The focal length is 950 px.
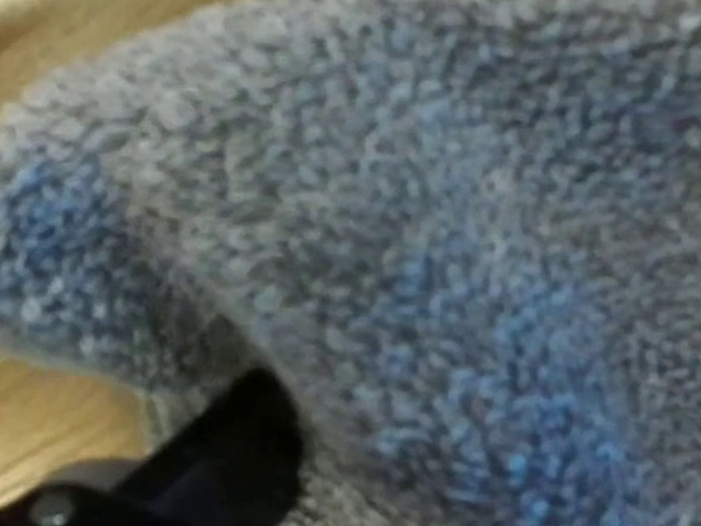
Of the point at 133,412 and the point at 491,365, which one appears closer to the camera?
the point at 491,365

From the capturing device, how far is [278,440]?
13.4cm

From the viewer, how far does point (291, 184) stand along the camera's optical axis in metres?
0.124

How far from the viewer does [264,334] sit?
0.431 feet

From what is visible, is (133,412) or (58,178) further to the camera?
(133,412)

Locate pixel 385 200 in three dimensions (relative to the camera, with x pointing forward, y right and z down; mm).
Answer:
(124, 5, -8)

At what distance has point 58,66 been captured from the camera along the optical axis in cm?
13.7

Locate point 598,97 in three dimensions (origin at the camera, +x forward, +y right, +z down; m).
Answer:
(0.118, 0.031, -0.021)

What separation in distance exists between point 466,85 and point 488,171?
1.2 cm

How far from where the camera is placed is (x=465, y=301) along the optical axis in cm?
12.8

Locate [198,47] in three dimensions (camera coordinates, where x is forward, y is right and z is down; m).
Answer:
(0.125, -0.020, -0.029)

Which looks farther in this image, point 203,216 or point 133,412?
point 133,412

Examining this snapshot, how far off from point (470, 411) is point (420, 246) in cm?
2.5

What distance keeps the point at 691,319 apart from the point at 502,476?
0.113 feet

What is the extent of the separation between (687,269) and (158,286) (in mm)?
74

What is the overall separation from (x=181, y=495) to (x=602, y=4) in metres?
0.077

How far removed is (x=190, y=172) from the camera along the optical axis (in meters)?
0.125

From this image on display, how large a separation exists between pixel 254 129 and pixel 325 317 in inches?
1.06

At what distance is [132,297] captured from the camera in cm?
13.6

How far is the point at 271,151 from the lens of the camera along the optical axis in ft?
0.405

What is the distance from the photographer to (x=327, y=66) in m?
0.121
